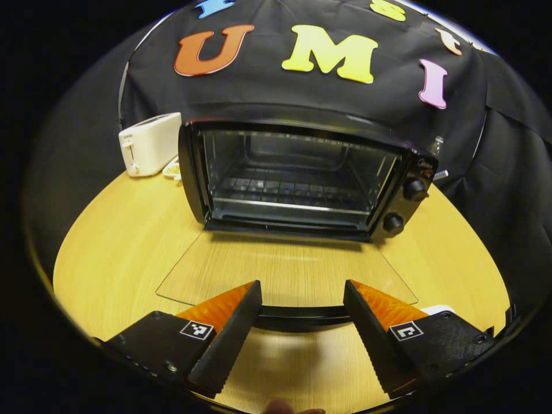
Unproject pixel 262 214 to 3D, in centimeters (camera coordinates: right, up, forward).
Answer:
(-2.0, -1.3, 27.3)

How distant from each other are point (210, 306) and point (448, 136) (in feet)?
3.209

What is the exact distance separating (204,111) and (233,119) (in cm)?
52.7

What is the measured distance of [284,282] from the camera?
22.0 cm

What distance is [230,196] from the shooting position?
279 mm

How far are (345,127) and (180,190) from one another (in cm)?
35.2

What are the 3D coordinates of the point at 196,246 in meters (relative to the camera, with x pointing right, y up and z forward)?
(-0.124, -0.066, 0.259)

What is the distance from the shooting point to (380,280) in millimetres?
215

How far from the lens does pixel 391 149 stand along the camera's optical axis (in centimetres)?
17.3

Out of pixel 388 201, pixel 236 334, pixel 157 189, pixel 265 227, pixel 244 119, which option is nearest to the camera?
pixel 236 334

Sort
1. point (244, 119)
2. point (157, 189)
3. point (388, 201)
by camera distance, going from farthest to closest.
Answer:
point (157, 189) → point (388, 201) → point (244, 119)

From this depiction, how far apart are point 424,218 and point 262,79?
2.267 feet

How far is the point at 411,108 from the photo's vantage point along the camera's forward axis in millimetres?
487

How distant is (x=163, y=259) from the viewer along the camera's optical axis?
0.231m

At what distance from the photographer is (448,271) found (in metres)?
0.204

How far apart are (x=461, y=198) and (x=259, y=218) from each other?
1.028 meters

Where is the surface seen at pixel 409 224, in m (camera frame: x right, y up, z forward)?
(0.278, -0.041, 0.312)

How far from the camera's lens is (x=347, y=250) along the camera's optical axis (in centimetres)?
26.4

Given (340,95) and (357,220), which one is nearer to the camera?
(357,220)

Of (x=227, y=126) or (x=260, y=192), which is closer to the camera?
(x=227, y=126)

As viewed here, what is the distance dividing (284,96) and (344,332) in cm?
70.7

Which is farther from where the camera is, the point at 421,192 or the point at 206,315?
the point at 421,192

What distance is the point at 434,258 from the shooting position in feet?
0.770
